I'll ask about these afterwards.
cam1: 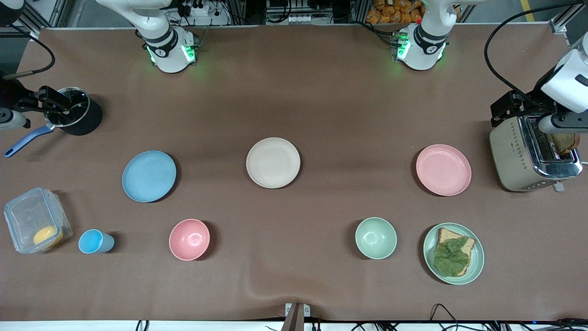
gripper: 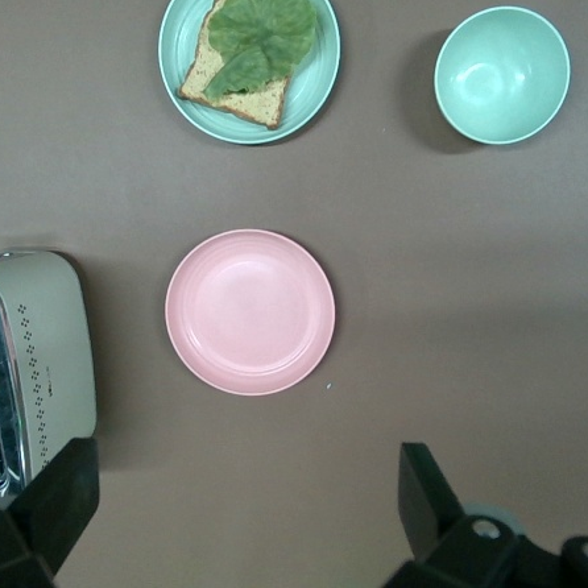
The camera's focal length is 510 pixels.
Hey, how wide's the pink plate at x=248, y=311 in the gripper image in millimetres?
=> 202
